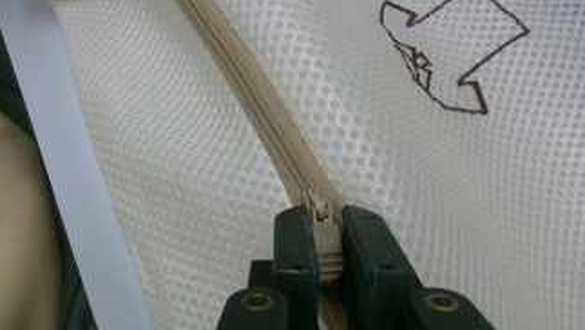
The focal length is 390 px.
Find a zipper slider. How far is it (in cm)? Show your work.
Pixel: (326, 229)
Opposite edges: (317, 188), (334, 279)
Size in the image = √((334 - 317)² + (279 - 188)²) = 93 px
True size ≈ 2.3 cm
Distance from the camera = focal length · true size / size in the image = 390 · 2.3 / 93 = 9.6 cm
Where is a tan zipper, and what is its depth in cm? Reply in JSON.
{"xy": [312, 191], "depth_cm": 10.0}
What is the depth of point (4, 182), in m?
0.21
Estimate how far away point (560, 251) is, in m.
0.15
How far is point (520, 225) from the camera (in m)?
0.15
